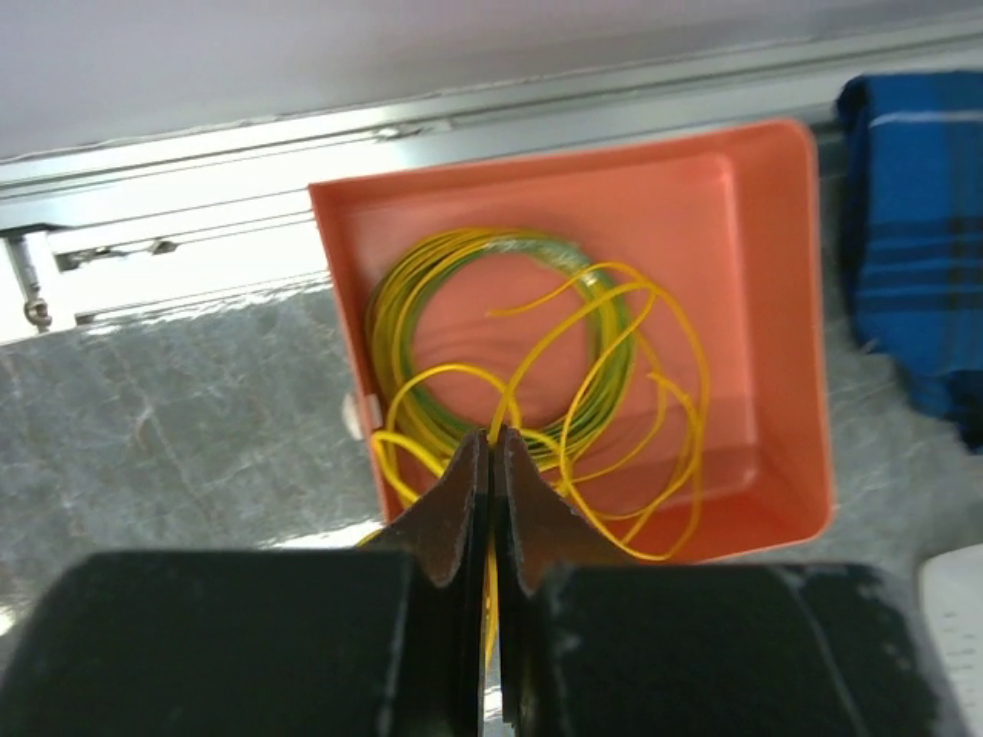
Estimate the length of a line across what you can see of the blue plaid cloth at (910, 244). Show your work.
Physical size ≈ 15.9 cm
Opposite edges: (910, 74), (910, 395)
Apparent size = 395 − 74 = 321 px
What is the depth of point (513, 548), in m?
0.078
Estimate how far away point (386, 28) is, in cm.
22.2
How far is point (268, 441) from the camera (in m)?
0.287
